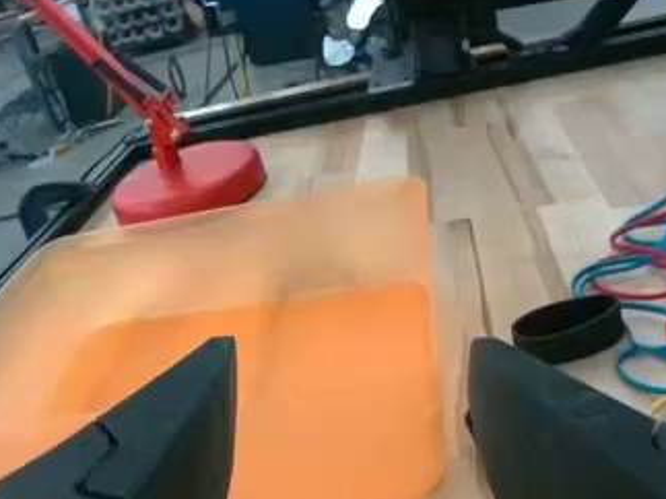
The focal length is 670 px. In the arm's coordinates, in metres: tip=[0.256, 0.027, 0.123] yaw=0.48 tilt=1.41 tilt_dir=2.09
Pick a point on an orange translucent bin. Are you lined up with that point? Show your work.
Orange translucent bin: pixel (295, 275)
Going straight down, the gripper lands: below the picture
Error right in the picture: about -0.038 m
Error up in the picture: about 0.214 m
Picture right, in the arm's axes = (cos(yaw), sin(yaw)) = (cos(0.48), sin(0.48)) = (0.887, 0.462)
Picture up, in the arm's axes = (-sin(yaw), cos(yaw)) = (-0.462, 0.887)
Move = error right * picture right + error up * picture up = -0.038 * (0.887, 0.462) + 0.214 * (-0.462, 0.887) = (-0.133, 0.172) m
Target = tip + move = (0.256, 0.027) + (-0.133, 0.172) = (0.123, 0.199) m
Length of the move = sqrt((-0.133)^2 + 0.172^2) = 0.217 m
Lined up (within 0.02 m)? 0.217 >= 0.02, so no
